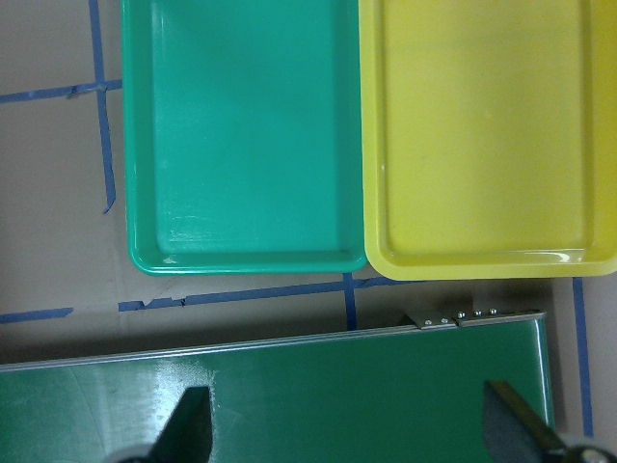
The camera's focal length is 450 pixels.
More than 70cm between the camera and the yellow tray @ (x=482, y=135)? No
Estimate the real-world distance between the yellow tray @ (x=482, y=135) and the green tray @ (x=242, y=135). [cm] 24.9cm
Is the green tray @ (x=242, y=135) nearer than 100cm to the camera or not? Yes
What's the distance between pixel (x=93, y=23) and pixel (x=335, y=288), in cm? 38.4cm
